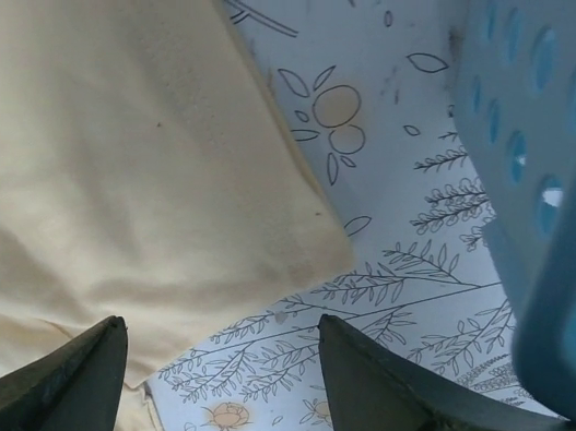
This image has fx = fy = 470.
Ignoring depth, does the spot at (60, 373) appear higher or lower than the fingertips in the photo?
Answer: lower
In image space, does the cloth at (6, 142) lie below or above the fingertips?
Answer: above
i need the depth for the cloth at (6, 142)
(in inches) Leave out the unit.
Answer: 5.9
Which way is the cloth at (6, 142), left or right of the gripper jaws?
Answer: left
